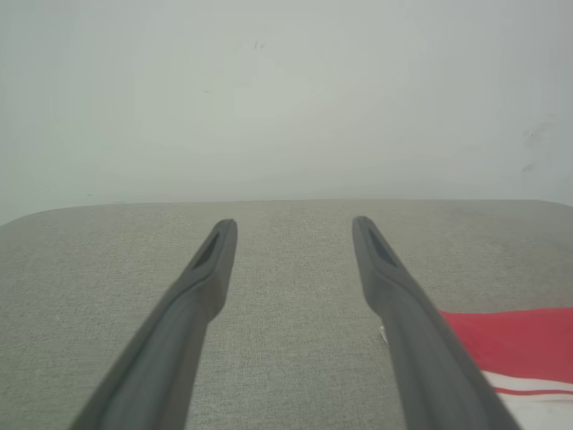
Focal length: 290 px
Looking at this photo, is pixel (182,323) or pixel (266,43) farther from where the picture was taken?
1: pixel (266,43) 2: pixel (182,323)
1
From this vantage point, how far off is pixel (147,269)?
1: 33 centimetres 2: 57 centimetres
1
How far is it from pixel (147,269) over to pixel (447,66)?
1: 40 centimetres 2: 70 centimetres
2
Depth-wise, pixel (222,358) or pixel (46,164): which comes first?
1: pixel (46,164) 2: pixel (222,358)
2
Depth reading at pixel (447,66)?
1: 61 centimetres 2: 29 centimetres
1
For this image, determine the depth of pixel (422,205).
1: 52 centimetres 2: 114 centimetres 3: 24 centimetres 4: 11 centimetres
1
How far is it from pixel (182,323) over to pixel (46,164)?
1: 17 centimetres 2: 46 centimetres 3: 76 centimetres 4: 28 centimetres
3
